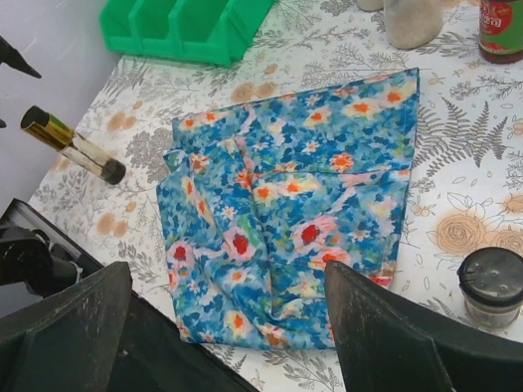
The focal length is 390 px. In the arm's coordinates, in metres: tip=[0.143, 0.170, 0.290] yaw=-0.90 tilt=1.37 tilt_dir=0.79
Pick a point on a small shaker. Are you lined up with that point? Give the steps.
Small shaker: at (495, 276)
Going straight down, the gripper lands at: (379, 358)
Error right in the picture ≈ 0.101 m
Error up in the picture ≈ 0.032 m
Picture right, in the arm's axes = (cos(yaw), sin(yaw)) = (cos(-0.90), sin(-0.90)) = (0.622, -0.783)
Picture up, in the arm's axes = (-sin(yaw), cos(yaw)) = (0.783, 0.622)
Move = error right * picture right + error up * picture up = 0.101 * (0.622, -0.783) + 0.032 * (0.783, 0.622) = (0.088, -0.059) m
Goal = tip + move = (0.143, 0.170) + (0.088, -0.059) = (0.231, 0.111) m
Length of the move = sqrt(0.088^2 + (-0.059)^2) = 0.106 m
Lined up (within 0.02 m)? 0.106 >= 0.02, so no
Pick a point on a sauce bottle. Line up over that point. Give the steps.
Sauce bottle: at (513, 1)
Going straight down, the gripper lands at: (379, 358)
Error right in the picture ≈ 0.180 m
Error up in the picture ≈ 0.283 m
Picture right, in the arm's axes = (cos(yaw), sin(yaw)) = (cos(-0.90), sin(-0.90)) = (0.622, -0.783)
Picture up, in the arm's axes = (-sin(yaw), cos(yaw)) = (0.783, 0.622)
Move = error right * picture right + error up * picture up = 0.180 * (0.622, -0.783) + 0.283 * (0.783, 0.622) = (0.334, 0.035) m
Goal = tip + move = (0.143, 0.170) + (0.334, 0.035) = (0.477, 0.205) m
Length of the move = sqrt(0.334^2 + 0.035^2) = 0.336 m
Lined up already (within 0.02 m)? 0.336 >= 0.02, so no
